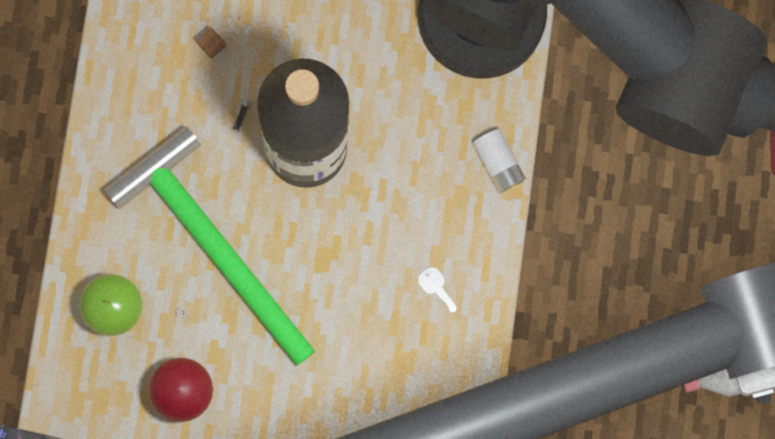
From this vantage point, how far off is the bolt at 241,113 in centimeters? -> 204
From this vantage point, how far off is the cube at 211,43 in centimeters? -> 203
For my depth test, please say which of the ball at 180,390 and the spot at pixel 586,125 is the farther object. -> spot at pixel 586,125
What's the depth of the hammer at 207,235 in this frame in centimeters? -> 200
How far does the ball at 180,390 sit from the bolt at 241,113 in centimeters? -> 31
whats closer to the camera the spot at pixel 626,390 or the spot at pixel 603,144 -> spot at pixel 626,390
